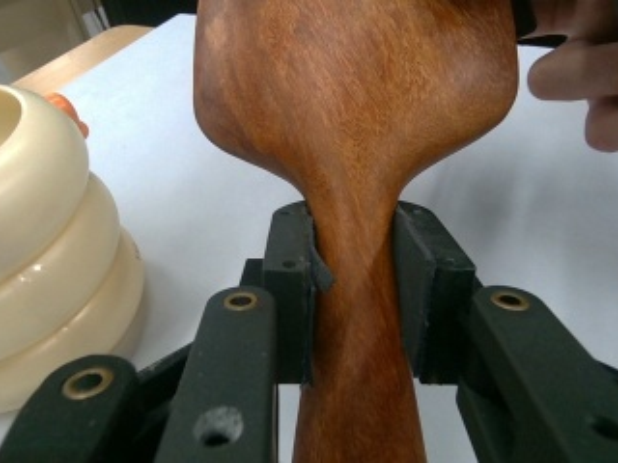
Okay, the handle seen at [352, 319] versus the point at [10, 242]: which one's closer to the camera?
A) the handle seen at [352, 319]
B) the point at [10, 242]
A)
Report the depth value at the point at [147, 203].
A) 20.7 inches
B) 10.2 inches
B)
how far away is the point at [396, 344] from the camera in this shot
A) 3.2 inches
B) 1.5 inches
A)
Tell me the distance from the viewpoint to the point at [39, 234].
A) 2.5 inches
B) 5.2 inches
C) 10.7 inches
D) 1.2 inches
B)
